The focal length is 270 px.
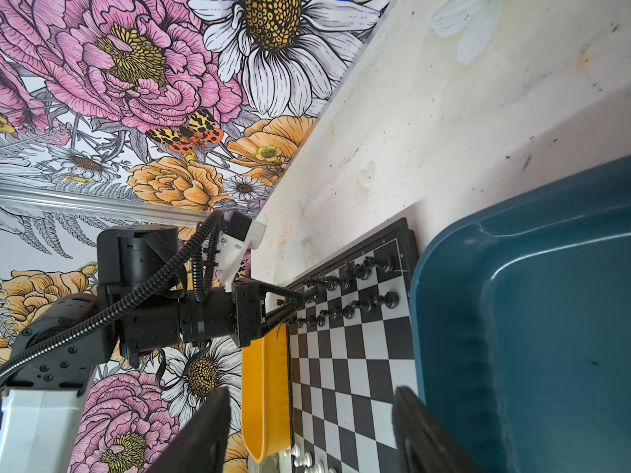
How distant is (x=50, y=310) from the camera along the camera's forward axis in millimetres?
248

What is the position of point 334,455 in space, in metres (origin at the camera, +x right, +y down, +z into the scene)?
(0.023, 0.256, 0.318)

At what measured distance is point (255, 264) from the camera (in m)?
0.814

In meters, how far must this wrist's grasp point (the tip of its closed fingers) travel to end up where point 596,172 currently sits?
0.142

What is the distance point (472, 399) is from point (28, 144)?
0.857 metres

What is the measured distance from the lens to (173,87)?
466 mm

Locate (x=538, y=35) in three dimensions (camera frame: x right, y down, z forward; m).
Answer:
(0.158, -0.133, 0.199)

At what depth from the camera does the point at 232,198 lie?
81.9 centimetres

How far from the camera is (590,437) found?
0.144 metres

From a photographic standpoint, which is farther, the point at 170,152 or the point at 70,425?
the point at 170,152

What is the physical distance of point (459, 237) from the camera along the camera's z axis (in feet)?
0.543

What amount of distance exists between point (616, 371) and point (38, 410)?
0.429m

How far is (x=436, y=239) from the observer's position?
0.567 feet

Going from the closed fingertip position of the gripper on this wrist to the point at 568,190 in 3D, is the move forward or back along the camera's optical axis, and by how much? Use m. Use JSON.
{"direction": "forward", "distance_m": 0.027}

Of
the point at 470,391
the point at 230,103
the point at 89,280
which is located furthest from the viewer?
the point at 89,280

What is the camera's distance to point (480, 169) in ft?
0.732

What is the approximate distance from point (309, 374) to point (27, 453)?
1.004 ft

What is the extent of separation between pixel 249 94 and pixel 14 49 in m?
0.334

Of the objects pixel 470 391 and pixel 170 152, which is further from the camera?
pixel 170 152

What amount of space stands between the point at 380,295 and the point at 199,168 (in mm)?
586

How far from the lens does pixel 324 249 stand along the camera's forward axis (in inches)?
17.18

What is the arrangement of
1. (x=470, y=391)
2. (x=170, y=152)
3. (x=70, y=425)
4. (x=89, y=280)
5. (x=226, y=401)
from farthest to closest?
1. (x=89, y=280)
2. (x=170, y=152)
3. (x=70, y=425)
4. (x=470, y=391)
5. (x=226, y=401)

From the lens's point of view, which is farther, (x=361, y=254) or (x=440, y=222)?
(x=361, y=254)

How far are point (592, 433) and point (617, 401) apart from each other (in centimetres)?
2.2

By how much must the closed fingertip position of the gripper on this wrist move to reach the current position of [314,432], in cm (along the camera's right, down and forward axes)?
(0.2, 20.8, 27.5)

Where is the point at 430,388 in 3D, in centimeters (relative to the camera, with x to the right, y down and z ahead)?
(7.4, 9.3, 16.9)

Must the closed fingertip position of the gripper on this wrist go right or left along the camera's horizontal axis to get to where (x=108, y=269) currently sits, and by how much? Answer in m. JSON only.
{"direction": "left", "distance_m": 0.200}
